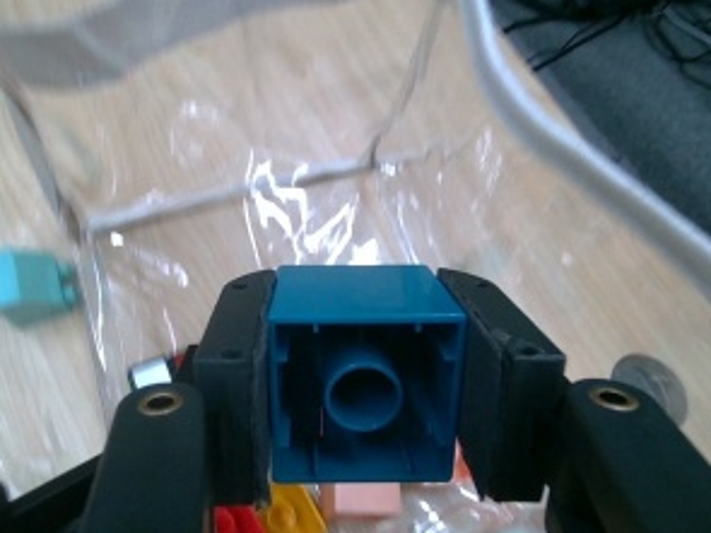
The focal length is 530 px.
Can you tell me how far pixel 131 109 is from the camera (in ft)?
1.126

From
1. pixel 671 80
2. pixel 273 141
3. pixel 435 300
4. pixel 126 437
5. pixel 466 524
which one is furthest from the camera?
pixel 671 80

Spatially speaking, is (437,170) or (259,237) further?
(437,170)

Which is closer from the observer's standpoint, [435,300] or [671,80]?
[435,300]

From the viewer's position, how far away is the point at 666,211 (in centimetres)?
11.3

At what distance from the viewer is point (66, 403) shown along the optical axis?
25.6 cm

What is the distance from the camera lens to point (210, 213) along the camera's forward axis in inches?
12.64

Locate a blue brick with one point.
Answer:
[365, 375]

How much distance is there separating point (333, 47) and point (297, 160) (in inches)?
4.53

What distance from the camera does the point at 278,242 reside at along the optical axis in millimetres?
323

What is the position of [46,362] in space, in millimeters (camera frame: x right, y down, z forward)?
(-163, 51, 262)

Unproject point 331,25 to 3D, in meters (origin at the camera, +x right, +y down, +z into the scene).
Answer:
(-0.020, -0.191, 0.418)

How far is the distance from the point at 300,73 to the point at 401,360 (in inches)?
13.40

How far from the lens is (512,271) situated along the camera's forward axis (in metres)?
0.350

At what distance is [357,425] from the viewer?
8.2 centimetres

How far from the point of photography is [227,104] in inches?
14.22

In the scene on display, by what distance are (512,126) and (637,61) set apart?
165.7 cm
